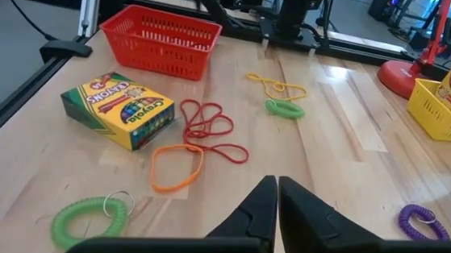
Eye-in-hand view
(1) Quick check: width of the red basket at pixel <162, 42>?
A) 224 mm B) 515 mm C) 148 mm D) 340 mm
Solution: C)
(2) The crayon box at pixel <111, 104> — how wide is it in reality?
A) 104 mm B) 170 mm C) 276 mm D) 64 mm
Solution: A)
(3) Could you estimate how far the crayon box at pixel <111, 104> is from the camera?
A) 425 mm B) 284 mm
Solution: B)
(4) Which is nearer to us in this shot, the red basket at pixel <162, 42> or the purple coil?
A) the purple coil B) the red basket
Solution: A)
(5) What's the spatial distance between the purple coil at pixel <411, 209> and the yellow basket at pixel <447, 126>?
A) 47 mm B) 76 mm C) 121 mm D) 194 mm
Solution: D)
